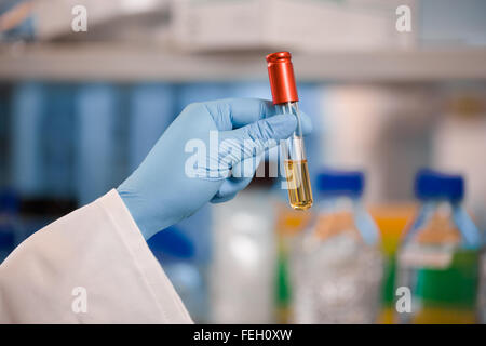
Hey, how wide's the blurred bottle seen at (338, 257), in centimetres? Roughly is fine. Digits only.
11

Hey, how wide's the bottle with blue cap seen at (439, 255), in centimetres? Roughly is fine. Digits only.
9

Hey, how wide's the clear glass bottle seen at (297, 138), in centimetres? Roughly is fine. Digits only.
2

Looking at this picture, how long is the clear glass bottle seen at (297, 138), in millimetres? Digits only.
121

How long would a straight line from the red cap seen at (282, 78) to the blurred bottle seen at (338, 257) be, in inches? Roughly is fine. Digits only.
17

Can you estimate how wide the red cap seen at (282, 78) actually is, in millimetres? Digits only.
17

